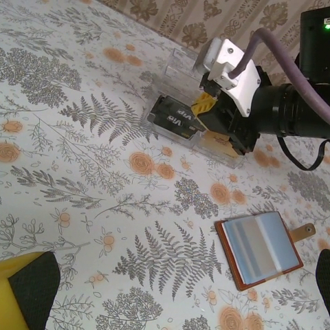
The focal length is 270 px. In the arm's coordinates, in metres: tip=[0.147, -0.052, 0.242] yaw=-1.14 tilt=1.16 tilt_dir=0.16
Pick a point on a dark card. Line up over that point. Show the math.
Dark card: at (176, 113)
Going straight down, the gripper lands at: (60, 325)
Error right in the image ≈ 0.103 m
Error up in the image ≈ 0.307 m
Image right, in the arm's axes = (cos(yaw), sin(yaw)) = (cos(-1.14), sin(-1.14)) = (0.418, -0.909)
Image up, in the arm's axes = (-sin(yaw), cos(yaw)) = (0.909, 0.418)
Move = error right × image right + error up × image up = 0.103 × (0.418, -0.909) + 0.307 × (0.909, 0.418) = (0.322, 0.035) m
Goal = tip + move = (0.147, -0.052) + (0.322, 0.035) = (0.469, -0.017) m
Distance to move = √(0.322² + 0.035²) = 0.324 m
Lined up already (within 0.02 m)? 0.324 ≥ 0.02, so no
